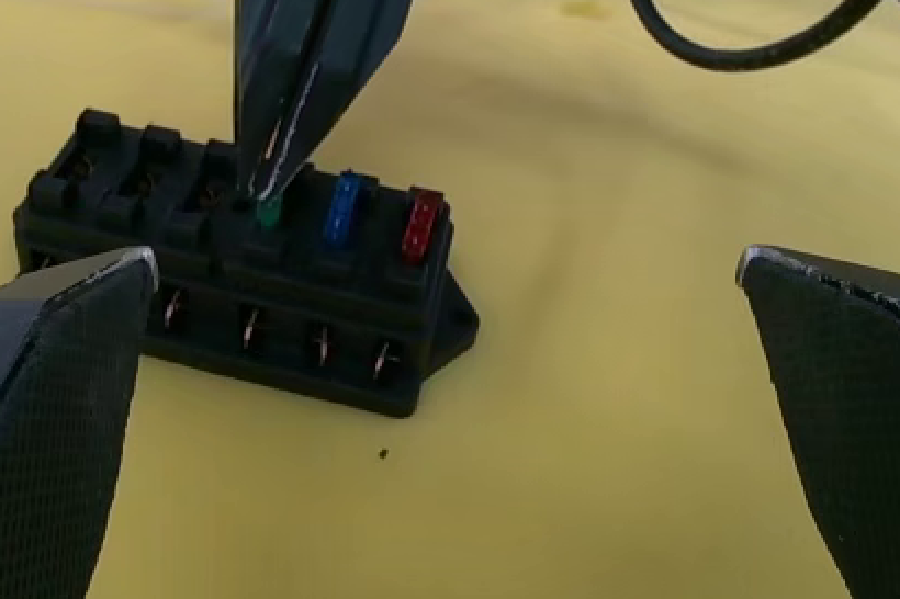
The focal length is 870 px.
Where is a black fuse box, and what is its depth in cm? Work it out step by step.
Position in the image: (319, 295)
Edge pixels: (19, 208), (477, 320)
Size in pixels = √((477 − 19)² + (320 − 208)²) = 471 px
Actual size ≈ 10.5 cm
Depth = focal length × actual size ÷ size in pixels = 870 × 10.5 ÷ 471 = 19.4 cm
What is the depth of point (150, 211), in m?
0.186
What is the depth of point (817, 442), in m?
0.086
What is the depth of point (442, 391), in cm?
19.2
